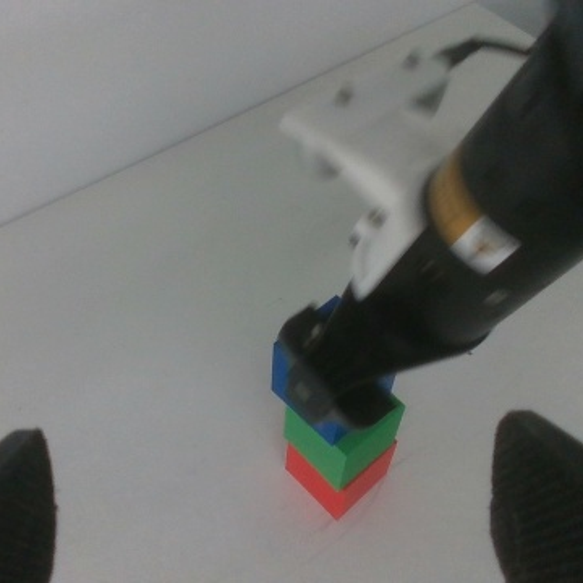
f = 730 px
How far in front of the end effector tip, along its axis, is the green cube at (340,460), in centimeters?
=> around 23.6 cm
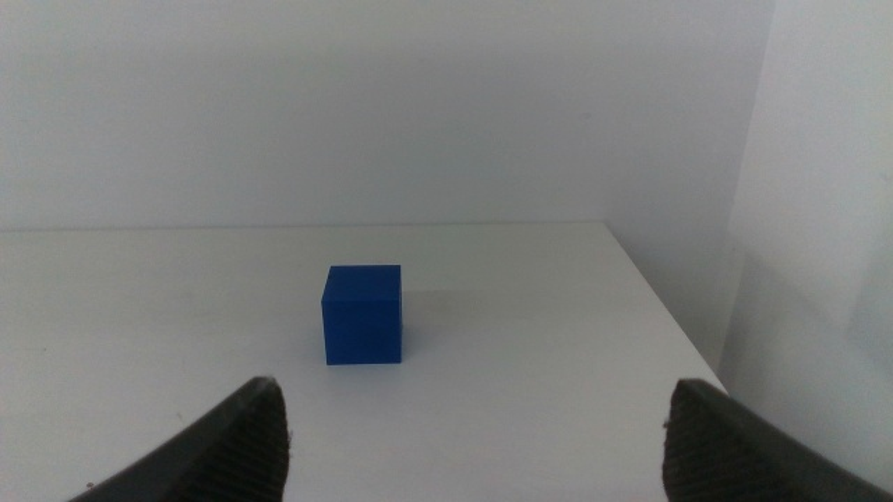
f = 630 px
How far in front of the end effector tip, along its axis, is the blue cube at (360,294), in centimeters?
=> around 27.3 cm
